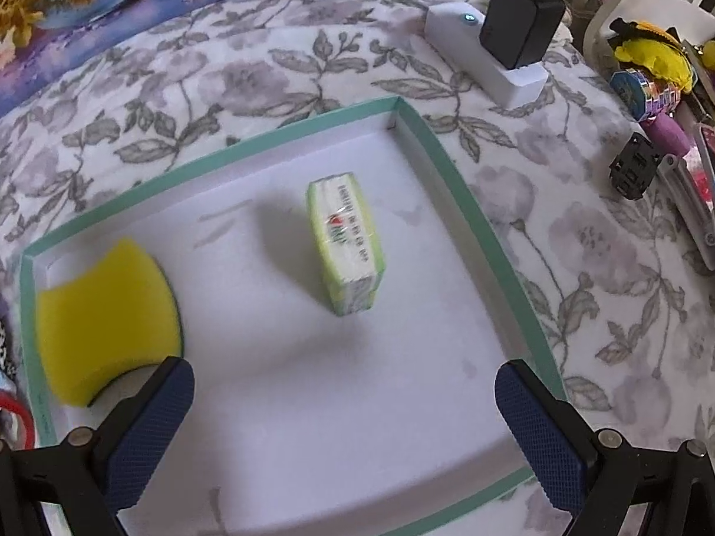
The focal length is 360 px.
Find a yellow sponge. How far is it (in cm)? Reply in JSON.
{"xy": [105, 316], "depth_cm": 16.7}
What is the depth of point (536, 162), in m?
0.231
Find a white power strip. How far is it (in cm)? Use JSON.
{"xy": [483, 62], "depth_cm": 24.1}
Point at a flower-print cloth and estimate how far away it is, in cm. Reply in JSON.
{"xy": [276, 74], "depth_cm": 26.5}
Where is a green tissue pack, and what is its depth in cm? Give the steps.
Pixel: (347, 245)
Edges: (318, 250), (377, 236)
Apparent size = sqrt((377 - 318)**2 + (250 - 236)**2) = 61 px
Actual size ~ 2.4 cm
Depth = focal length * actual size / apparent size = 360 * 2.4 / 61 = 14.2 cm
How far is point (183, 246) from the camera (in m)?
0.212
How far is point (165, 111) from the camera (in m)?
0.259
